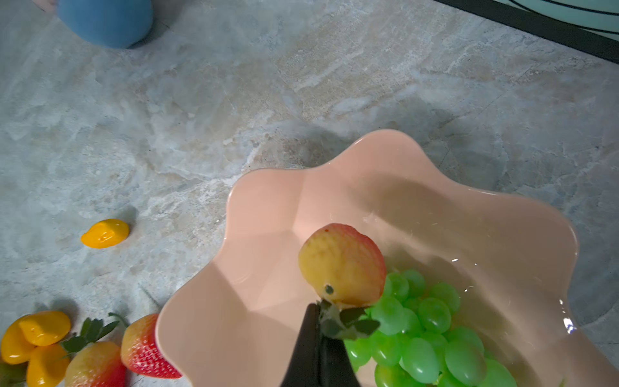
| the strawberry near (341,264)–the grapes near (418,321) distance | 81 mm |
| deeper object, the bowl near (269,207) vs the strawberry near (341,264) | The bowl |
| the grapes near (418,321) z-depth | 131 mm |
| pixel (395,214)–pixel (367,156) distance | 49 mm |
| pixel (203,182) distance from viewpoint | 222 mm |
